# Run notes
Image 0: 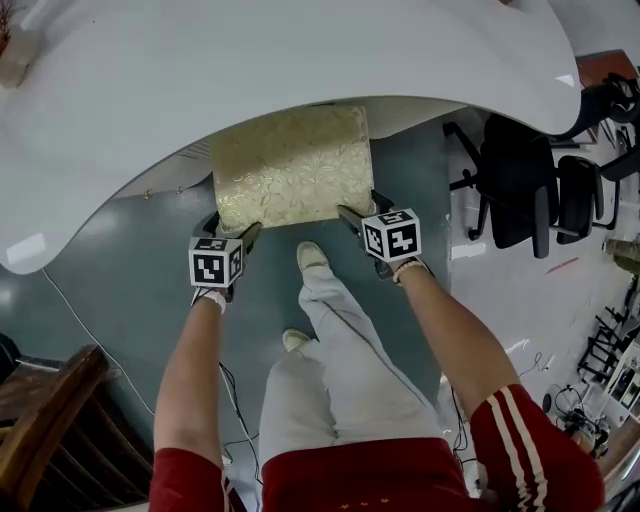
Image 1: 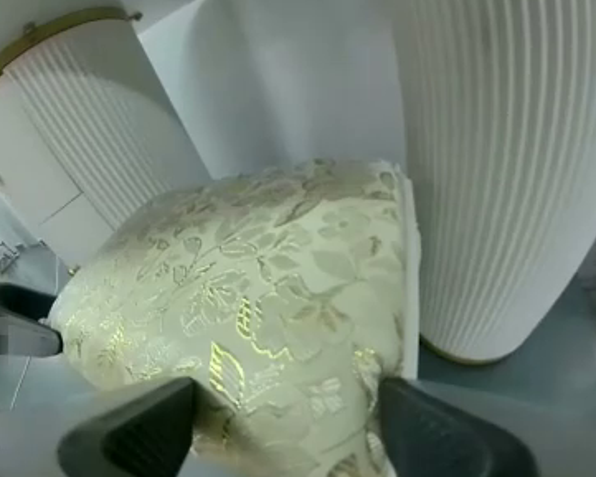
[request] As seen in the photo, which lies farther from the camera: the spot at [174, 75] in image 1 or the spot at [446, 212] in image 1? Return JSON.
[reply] {"value": "spot at [174, 75] in image 1"}
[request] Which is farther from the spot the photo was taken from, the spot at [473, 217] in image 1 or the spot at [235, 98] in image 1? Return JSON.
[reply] {"value": "spot at [235, 98] in image 1"}
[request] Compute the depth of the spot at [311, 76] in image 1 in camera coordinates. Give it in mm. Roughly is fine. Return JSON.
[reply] {"value_mm": 564}
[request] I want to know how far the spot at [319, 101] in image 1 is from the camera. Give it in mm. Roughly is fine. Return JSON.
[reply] {"value_mm": 603}
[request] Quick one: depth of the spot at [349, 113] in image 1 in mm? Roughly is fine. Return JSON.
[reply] {"value_mm": 604}
